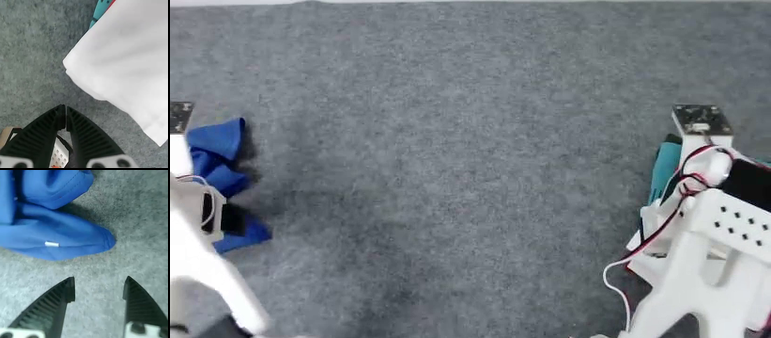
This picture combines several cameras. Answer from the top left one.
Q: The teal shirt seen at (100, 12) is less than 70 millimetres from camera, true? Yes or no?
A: No.
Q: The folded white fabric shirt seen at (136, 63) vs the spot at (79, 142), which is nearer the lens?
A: spot at (79, 142)
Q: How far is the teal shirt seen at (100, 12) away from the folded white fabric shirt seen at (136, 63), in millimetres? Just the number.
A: 65
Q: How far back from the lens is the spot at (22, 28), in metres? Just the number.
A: 0.193
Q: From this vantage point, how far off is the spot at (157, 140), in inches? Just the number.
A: 6.9
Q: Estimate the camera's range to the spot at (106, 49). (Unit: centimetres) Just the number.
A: 15.5
